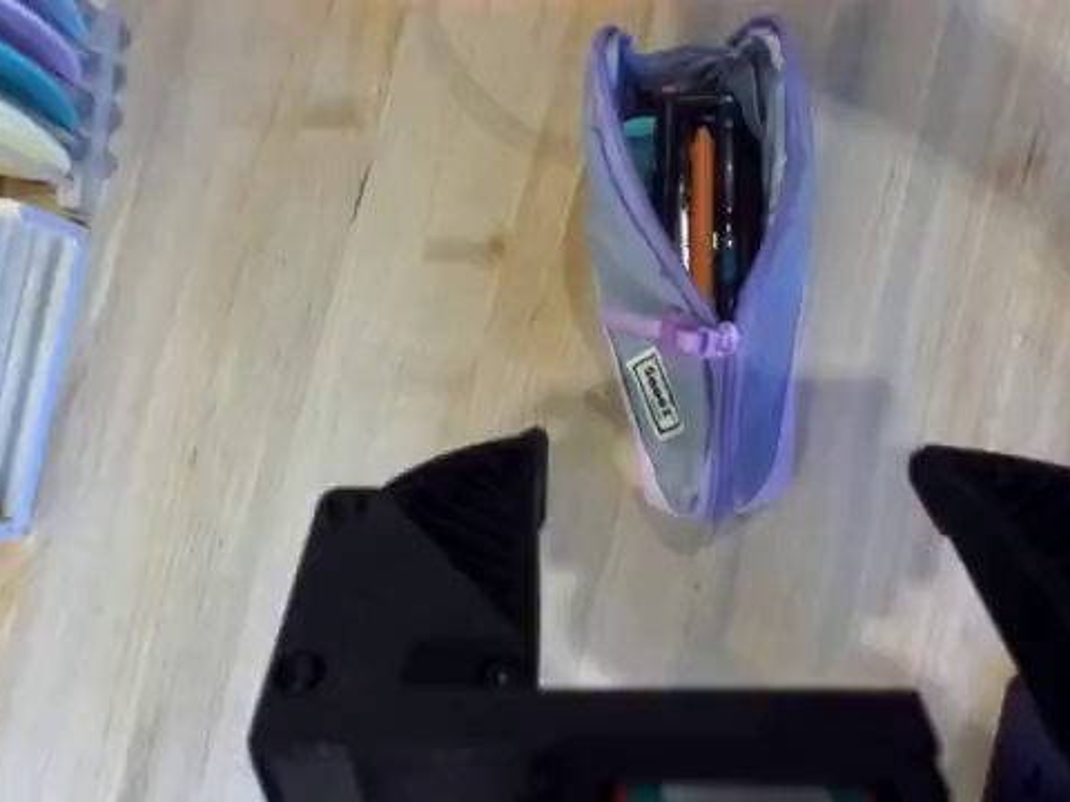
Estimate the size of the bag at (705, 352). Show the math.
Real span ≈ 22.1 cm
Opposite edges: (693, 46), (713, 520)
Span in pixels = √((713 - 693)² + (520 - 46)²) = 474 px
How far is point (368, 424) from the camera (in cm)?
44.3
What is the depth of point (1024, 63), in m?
0.404
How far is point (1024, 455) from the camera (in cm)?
38.8
